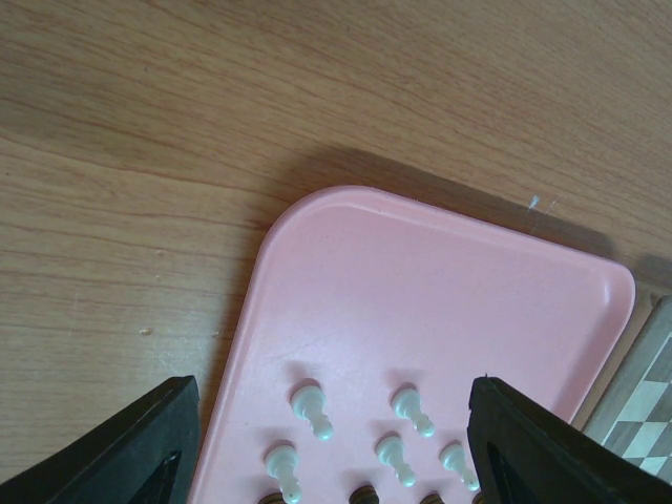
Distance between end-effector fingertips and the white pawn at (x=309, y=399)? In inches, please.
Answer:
3 in
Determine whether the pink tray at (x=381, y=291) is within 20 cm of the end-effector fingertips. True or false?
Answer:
true
